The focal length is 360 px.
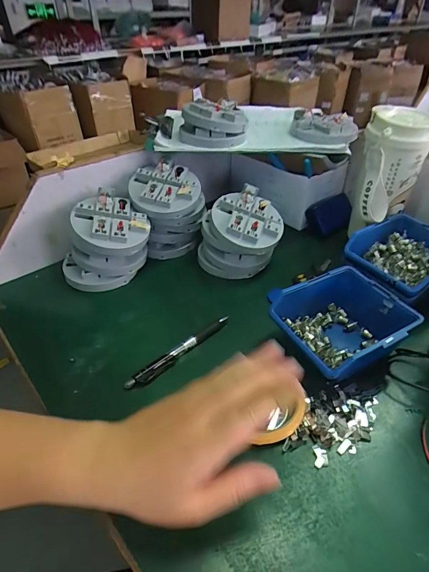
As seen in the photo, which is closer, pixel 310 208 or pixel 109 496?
pixel 109 496

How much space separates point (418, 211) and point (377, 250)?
139 millimetres

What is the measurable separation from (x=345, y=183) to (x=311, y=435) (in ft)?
1.522

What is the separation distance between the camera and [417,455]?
32.2cm

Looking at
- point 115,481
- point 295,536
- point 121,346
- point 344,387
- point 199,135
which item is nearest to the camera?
point 115,481

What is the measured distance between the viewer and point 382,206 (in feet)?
1.618

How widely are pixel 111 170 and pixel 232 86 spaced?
2244 mm

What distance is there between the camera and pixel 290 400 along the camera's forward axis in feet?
0.828

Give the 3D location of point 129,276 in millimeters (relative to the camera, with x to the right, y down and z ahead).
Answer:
(-119, -13, 503)

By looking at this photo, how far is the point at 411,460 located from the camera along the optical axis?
1.044ft

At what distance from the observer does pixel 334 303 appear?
447 mm

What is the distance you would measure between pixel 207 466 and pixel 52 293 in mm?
373

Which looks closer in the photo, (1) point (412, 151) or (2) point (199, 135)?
(1) point (412, 151)

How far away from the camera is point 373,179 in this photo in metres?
0.478

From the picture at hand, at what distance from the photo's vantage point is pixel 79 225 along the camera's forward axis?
47.5 cm

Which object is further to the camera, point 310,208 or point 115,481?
point 310,208

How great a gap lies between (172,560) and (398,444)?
0.218 metres

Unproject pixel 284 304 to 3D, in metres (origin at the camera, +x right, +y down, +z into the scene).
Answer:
(0.080, 0.022, 0.410)

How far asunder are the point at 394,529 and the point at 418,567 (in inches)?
0.99

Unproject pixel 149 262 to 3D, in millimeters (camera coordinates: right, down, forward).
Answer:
(-99, -36, 545)

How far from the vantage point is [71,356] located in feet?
1.336

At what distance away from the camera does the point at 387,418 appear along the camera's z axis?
0.350 m

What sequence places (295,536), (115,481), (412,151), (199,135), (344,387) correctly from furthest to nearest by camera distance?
(199,135) > (412,151) > (344,387) > (295,536) > (115,481)
